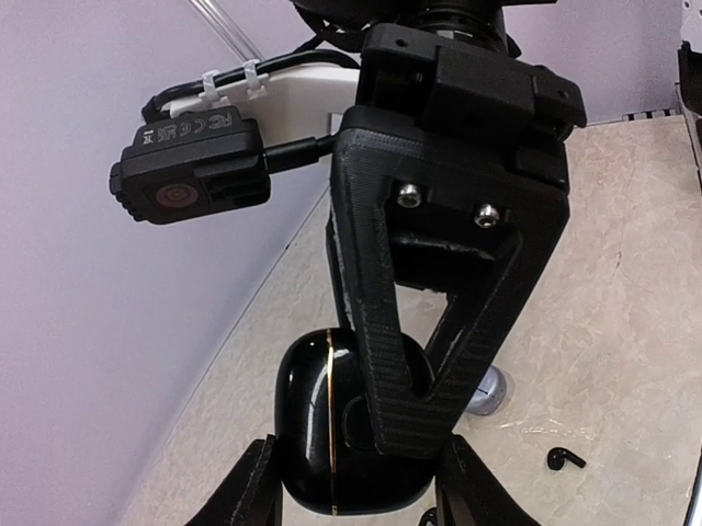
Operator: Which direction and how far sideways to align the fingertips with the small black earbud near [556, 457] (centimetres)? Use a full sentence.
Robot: Relative to the jaws, the side-to-side position of the small black earbud near [556, 457] is 15.4 centimetres right.
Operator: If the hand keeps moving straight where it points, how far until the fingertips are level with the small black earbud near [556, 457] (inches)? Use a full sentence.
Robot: In the gripper's forward direction, the gap from the tips to the small black earbud near [556, 457] measures 3.5 inches.
